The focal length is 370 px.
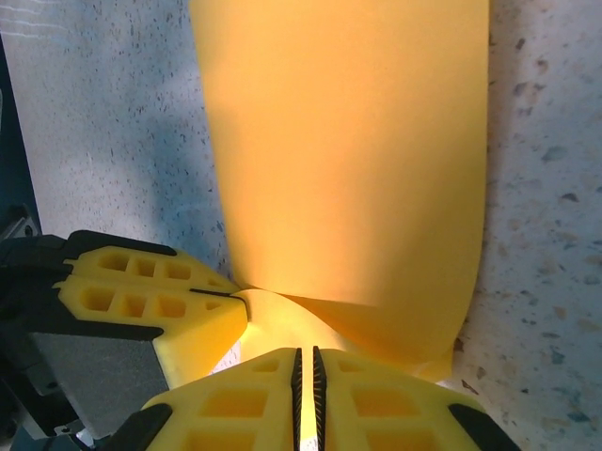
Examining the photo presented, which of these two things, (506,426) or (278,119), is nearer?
(506,426)

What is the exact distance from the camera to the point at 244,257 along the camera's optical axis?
5.58 inches

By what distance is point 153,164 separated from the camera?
0.645 feet

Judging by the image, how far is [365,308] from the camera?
10.2 cm

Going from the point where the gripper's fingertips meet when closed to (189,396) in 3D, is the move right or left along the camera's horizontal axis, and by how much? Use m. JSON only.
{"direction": "left", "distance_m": 0.022}

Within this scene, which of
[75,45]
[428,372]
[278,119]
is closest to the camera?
[428,372]

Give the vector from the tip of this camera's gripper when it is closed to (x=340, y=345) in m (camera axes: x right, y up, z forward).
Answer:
(0.010, -0.001, 0.020)

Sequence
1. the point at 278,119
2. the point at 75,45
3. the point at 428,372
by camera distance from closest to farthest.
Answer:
the point at 428,372, the point at 278,119, the point at 75,45

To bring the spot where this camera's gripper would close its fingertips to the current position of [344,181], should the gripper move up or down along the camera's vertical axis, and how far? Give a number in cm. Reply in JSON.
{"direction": "up", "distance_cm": 4.7}

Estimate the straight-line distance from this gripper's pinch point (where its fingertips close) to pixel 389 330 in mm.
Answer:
23

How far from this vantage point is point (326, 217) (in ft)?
0.350

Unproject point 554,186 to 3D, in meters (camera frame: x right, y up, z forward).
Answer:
(0.046, 0.008, 0.066)

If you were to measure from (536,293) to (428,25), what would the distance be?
0.193 feet

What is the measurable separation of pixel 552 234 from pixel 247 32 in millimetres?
101

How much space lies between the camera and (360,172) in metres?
0.095

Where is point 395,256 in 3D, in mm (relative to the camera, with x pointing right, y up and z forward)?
(23, -7, 92)

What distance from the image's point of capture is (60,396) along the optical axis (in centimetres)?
13.1

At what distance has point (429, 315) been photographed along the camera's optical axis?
0.290 ft

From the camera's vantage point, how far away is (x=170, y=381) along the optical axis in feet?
0.403

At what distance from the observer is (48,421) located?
0.132m

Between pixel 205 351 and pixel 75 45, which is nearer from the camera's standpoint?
pixel 205 351

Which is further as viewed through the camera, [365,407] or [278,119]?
[278,119]

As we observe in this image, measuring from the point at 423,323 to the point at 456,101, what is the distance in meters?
0.052

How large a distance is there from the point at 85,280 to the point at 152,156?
91 mm

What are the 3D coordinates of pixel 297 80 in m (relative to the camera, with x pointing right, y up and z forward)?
(-0.001, 0.043, 0.105)

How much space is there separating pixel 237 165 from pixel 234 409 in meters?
0.085

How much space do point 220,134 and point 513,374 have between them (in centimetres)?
11.7
